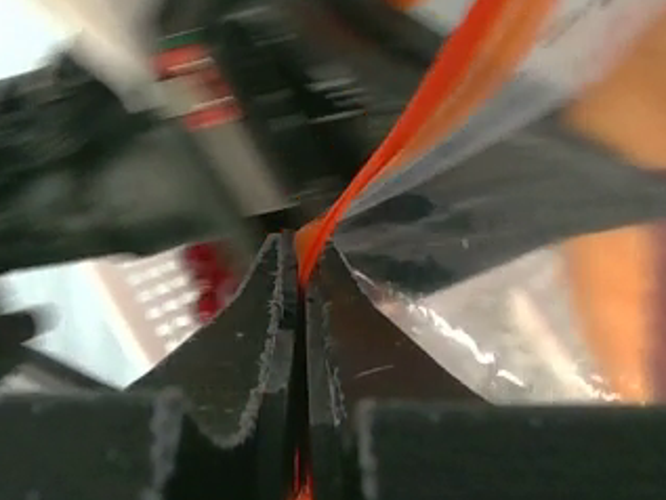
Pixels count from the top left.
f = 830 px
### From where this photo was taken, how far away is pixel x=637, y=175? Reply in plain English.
The range from the camera to pixel x=637, y=175 is 224 mm.

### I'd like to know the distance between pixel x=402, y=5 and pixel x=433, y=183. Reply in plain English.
Pixel x=402, y=5 and pixel x=433, y=183 are 47 mm apart.

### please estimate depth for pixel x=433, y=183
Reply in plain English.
Pixel x=433, y=183 has a depth from the camera of 216 mm.

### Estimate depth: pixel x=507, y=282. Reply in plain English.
From the viewpoint of this photo, pixel x=507, y=282 is 362 mm away.

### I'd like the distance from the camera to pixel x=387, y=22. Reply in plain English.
The depth of pixel x=387, y=22 is 192 mm.

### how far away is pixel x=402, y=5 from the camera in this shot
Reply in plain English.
Looking through the camera, pixel x=402, y=5 is about 199 mm away.

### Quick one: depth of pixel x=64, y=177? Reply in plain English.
The distance between the lens and pixel x=64, y=177 is 207 mm.

